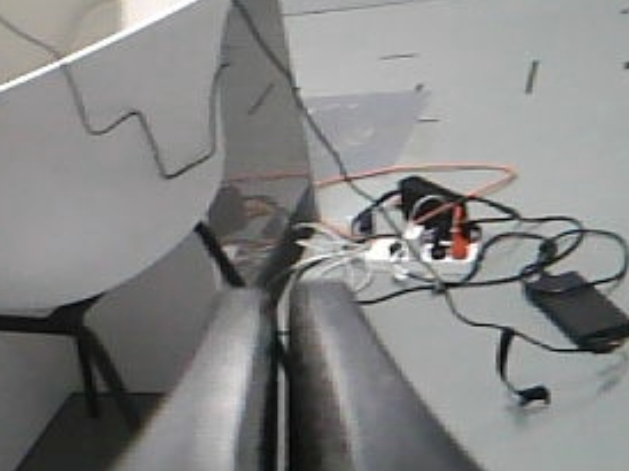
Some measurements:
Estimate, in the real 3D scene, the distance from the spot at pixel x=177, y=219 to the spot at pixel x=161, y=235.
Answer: 0.03 meters
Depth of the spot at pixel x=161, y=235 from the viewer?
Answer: 1.36 meters
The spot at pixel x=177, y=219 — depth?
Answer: 1.37 meters
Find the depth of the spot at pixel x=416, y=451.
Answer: 0.09 meters
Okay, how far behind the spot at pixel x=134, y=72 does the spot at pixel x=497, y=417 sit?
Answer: 0.57 meters
